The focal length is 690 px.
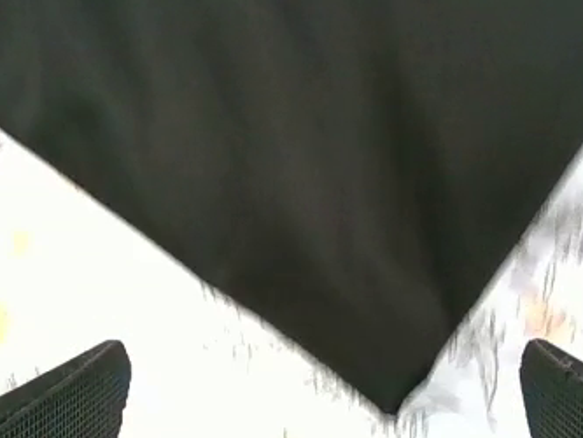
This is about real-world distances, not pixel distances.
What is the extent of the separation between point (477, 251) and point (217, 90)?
0.100 m

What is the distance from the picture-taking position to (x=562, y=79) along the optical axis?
19.2 centimetres

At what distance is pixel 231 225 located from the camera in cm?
23.7

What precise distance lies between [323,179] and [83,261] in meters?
0.103

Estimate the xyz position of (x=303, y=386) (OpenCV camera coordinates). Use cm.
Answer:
(0.4, 5.8, 23.4)

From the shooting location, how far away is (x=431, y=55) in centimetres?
20.6

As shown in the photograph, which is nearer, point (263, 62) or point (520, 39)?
point (520, 39)

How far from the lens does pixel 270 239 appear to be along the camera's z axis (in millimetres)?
232

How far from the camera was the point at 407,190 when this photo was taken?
211mm

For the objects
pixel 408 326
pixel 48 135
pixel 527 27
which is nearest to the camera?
pixel 527 27

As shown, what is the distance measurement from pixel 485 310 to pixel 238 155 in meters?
0.095

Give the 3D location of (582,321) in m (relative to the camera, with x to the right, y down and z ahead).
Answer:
(0.086, 0.030, 0.196)

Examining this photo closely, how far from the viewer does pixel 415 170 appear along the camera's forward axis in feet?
0.687

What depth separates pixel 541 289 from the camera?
0.657 ft

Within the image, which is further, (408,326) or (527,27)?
(408,326)

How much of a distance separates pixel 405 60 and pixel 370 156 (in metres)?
0.031

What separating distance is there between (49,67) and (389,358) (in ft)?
0.530

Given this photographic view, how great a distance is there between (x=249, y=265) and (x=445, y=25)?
99 millimetres

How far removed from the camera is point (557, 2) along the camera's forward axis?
0.191 metres

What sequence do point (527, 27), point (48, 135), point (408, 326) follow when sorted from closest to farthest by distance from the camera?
point (527, 27) → point (408, 326) → point (48, 135)

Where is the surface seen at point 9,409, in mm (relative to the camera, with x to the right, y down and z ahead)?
(-42, 28, 103)

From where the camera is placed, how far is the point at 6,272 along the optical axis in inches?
11.03
